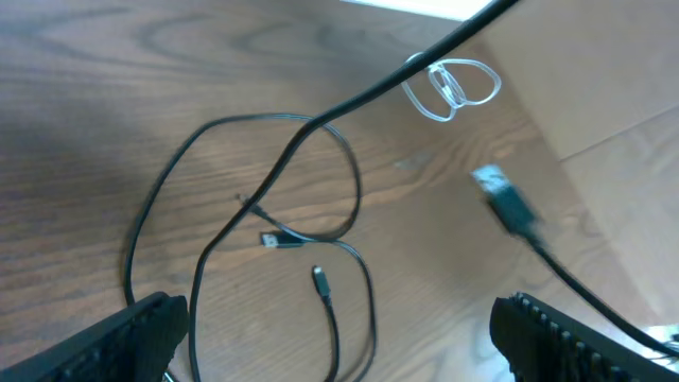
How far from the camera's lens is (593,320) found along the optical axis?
23.60 inches

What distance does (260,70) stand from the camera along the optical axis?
413 mm

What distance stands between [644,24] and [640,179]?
0.30 m

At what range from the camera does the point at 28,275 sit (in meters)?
0.23

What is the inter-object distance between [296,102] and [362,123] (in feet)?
0.33

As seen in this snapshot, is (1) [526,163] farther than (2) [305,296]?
Yes

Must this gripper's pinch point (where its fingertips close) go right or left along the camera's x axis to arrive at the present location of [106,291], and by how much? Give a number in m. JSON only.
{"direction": "left", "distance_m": 0.168}

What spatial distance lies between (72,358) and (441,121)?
59.6cm

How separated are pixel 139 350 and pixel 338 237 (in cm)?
30.5

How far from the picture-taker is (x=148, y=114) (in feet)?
1.03

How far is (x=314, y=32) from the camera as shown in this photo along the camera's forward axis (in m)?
0.50

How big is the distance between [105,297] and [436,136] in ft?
1.59

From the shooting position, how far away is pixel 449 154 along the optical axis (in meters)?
0.56

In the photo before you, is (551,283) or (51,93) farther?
(551,283)

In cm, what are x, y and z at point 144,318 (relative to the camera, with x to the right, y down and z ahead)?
(-4.4, 2.8, 7.6)

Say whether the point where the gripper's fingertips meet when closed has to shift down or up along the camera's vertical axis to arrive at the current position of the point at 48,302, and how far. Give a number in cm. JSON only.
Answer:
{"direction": "down", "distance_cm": 4.0}

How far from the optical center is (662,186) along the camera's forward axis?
68.0cm

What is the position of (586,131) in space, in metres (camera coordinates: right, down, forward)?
(0.540, -0.134, 0.755)

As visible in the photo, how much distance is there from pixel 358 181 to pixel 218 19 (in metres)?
0.26

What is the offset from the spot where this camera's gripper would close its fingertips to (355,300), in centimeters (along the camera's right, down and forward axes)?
(1.5, 7.9, 26.0)

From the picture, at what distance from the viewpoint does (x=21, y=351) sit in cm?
21.1

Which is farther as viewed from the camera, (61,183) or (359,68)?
(359,68)

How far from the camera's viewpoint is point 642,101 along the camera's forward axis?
2.215 ft

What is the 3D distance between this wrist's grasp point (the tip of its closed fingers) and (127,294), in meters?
0.22

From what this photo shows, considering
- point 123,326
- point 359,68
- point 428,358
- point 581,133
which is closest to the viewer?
point 123,326

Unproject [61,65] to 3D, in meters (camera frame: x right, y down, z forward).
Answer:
(-0.240, -0.108, 0.290)

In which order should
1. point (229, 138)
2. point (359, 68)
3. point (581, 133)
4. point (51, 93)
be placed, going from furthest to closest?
point (581, 133) → point (359, 68) → point (229, 138) → point (51, 93)
